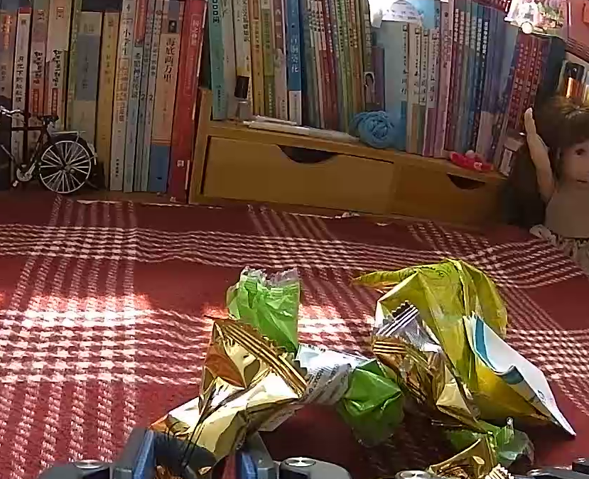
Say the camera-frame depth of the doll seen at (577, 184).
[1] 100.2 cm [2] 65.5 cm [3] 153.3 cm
[2] 65.5 cm
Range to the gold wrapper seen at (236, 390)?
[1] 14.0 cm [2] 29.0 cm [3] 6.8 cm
[1] 14.0 cm
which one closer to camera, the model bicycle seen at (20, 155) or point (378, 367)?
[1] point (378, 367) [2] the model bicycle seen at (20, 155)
[1] point (378, 367)
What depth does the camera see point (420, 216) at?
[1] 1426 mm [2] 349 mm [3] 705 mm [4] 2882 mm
[3] 705 mm
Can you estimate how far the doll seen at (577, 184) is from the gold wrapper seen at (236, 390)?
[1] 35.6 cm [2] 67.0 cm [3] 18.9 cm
[2] 67.0 cm
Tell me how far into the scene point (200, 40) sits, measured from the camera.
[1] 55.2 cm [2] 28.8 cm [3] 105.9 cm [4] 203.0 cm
[1] 55.2 cm
